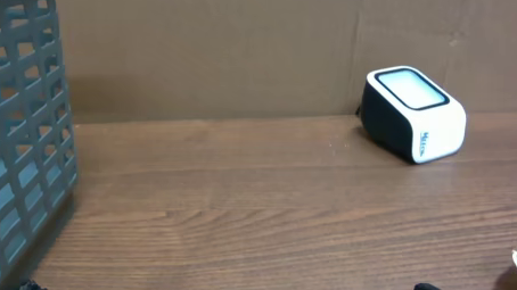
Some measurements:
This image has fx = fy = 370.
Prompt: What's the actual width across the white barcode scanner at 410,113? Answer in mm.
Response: I'd put it at 142 mm.

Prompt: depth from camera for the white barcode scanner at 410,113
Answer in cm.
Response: 44.9 cm, roughly.

